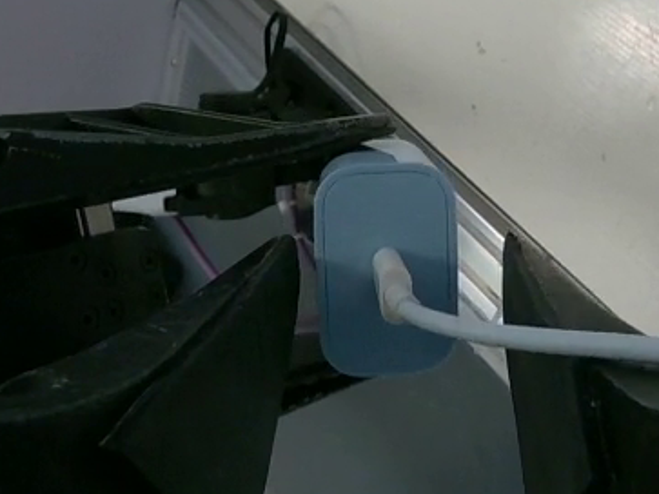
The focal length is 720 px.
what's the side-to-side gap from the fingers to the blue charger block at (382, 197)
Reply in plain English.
Close to 0.1 in left.
